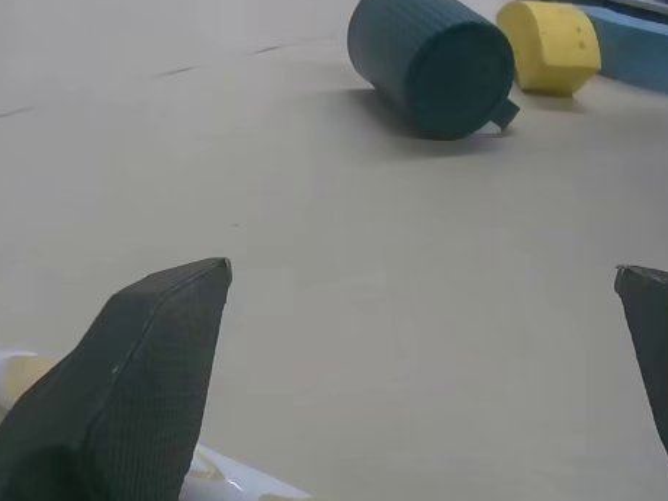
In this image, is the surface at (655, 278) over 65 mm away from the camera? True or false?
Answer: True
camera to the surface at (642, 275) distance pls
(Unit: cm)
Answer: 8.8
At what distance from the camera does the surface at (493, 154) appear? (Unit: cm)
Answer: 33.1
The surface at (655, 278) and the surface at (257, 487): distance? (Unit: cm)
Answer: 10.0
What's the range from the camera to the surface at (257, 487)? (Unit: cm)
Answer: 13.7
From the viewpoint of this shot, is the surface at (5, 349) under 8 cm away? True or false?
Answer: False
